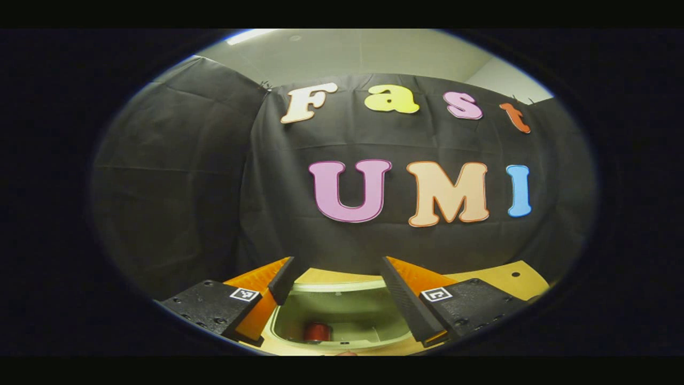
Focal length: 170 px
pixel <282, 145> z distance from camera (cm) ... 73
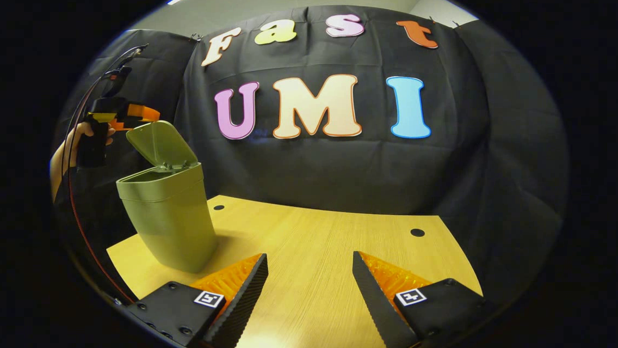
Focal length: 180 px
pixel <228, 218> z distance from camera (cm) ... 62
